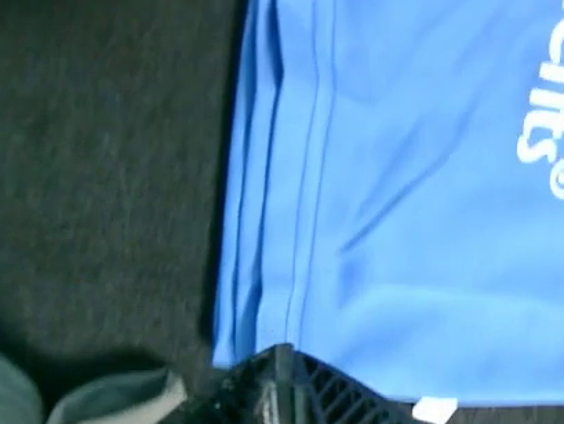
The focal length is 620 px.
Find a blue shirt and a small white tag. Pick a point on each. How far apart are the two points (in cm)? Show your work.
Blue shirt: pixel (516, 184), depth ≈ 22.4 cm
Small white tag: pixel (433, 410), depth ≈ 24.1 cm
Difference across the image ≈ 8.9 cm
Depth difference = 24.1 - 22.4 = 1.7 cm
Distance = √(difference across the image² + depth difference²) = √(8.9² + 1.7²) = 9.1 cm
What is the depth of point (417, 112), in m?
0.215
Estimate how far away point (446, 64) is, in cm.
21.2
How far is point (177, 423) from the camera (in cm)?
10.3
